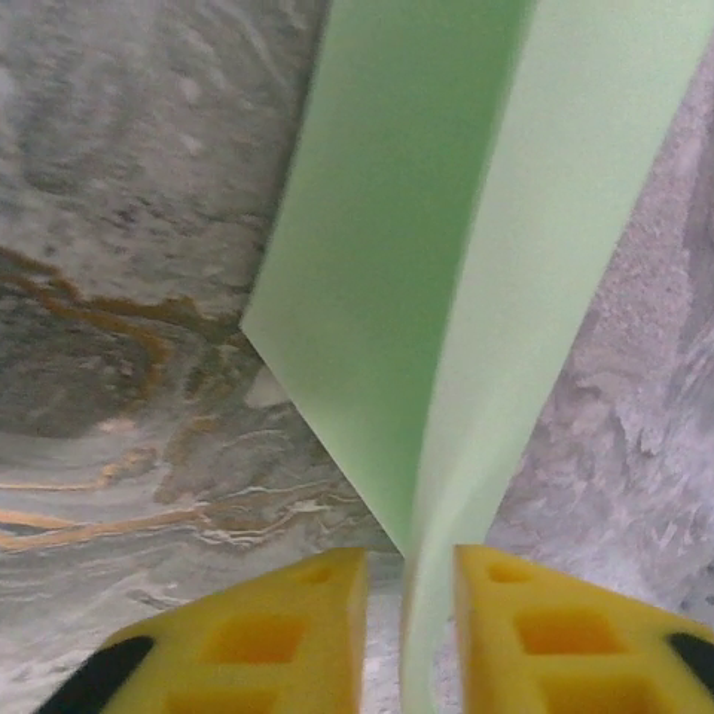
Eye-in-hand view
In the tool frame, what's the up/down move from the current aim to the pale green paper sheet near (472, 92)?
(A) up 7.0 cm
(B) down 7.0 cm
(A) up 7.0 cm
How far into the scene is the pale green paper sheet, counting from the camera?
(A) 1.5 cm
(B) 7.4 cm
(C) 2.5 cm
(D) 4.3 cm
(B) 7.4 cm
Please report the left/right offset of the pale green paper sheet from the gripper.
Right 0.8 cm.
